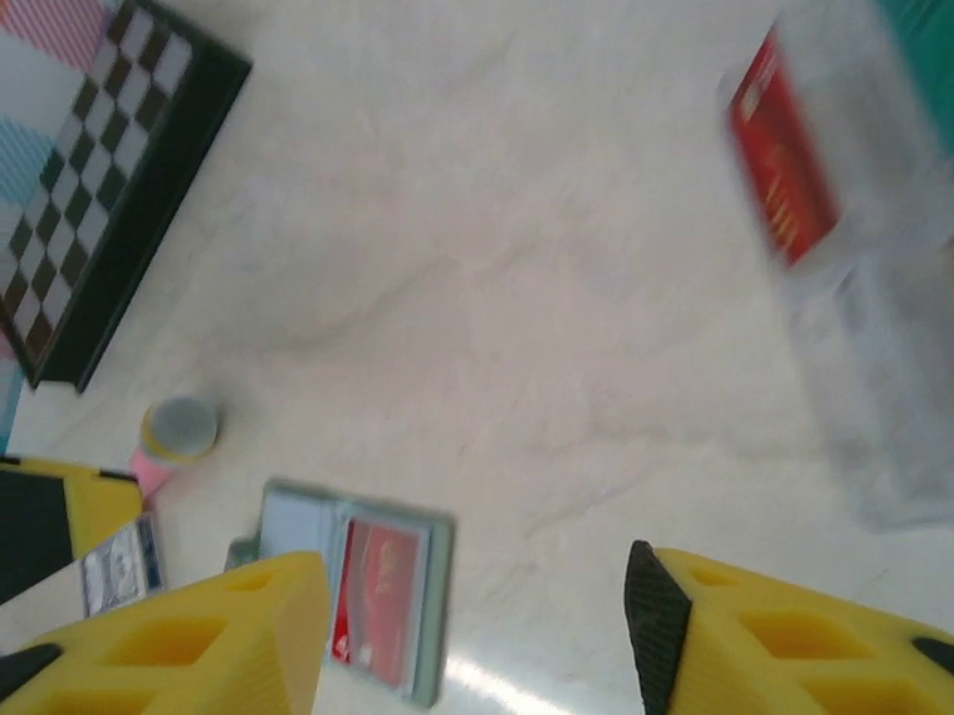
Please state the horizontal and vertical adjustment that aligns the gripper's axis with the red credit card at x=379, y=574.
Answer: Left by 5.6 cm, down by 19.3 cm
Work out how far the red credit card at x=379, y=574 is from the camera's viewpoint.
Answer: 34.4 cm
